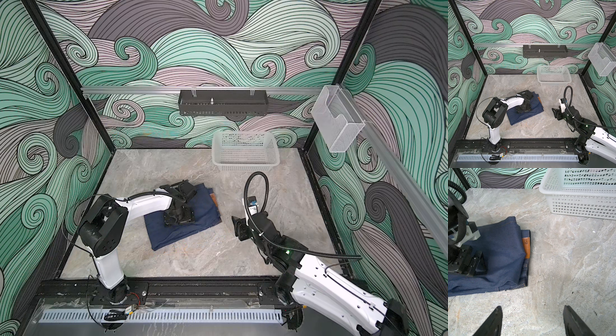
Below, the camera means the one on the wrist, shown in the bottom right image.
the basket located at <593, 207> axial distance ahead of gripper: 284 mm.
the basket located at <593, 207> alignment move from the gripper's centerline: Right by 201 mm / up by 74 mm.
